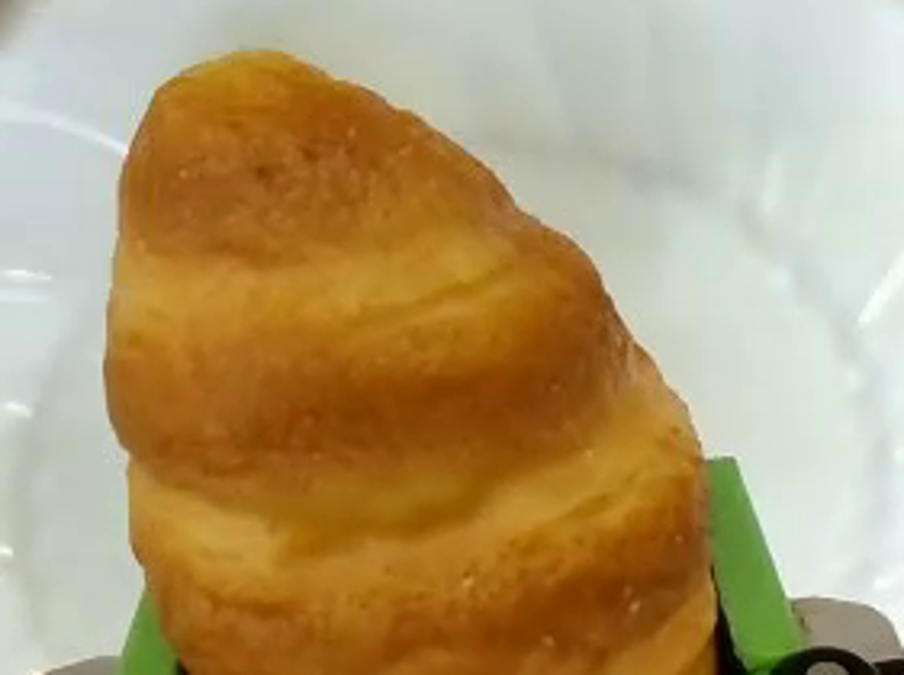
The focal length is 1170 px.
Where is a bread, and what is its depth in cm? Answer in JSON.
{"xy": [419, 544], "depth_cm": 9.3}
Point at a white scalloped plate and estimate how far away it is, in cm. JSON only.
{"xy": [821, 213], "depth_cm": 16.1}
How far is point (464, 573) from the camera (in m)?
0.09
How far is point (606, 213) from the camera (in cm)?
16.2
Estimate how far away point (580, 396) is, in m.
0.10
